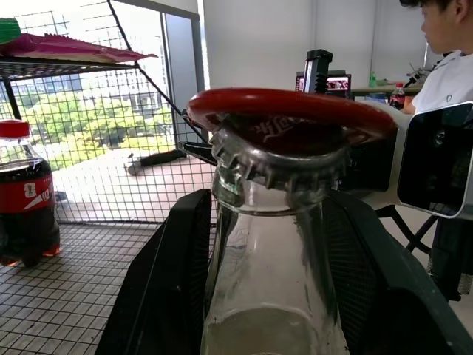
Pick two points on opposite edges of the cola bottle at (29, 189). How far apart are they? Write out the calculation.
Physical size: about 13.2 cm
Edges: (29, 144), (29, 265)
Size in pixels = 265 - 144 = 121 px
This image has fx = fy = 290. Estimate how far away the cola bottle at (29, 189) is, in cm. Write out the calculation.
Depth = focal length * physical size / size in pixels = 290 * 13.2 / 121 = 31.6 cm
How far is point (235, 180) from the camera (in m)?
0.07
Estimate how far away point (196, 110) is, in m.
0.06
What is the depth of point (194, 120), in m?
0.07
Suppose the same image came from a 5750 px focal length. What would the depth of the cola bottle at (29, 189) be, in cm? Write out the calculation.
Depth = focal length * physical size / size in pixels = 5750 * 13.2 / 121 = 627.3 cm
